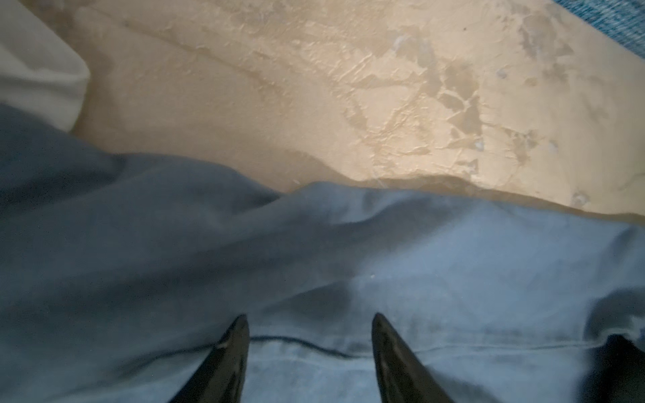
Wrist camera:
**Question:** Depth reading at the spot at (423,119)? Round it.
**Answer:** 6 inches

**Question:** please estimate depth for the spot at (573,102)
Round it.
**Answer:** 7 inches

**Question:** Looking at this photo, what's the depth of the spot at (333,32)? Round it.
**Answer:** 5 inches

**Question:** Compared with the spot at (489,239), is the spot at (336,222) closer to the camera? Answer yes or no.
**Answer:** yes

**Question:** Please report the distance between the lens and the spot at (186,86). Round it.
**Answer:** 4 inches

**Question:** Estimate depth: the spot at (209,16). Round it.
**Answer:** 4 inches

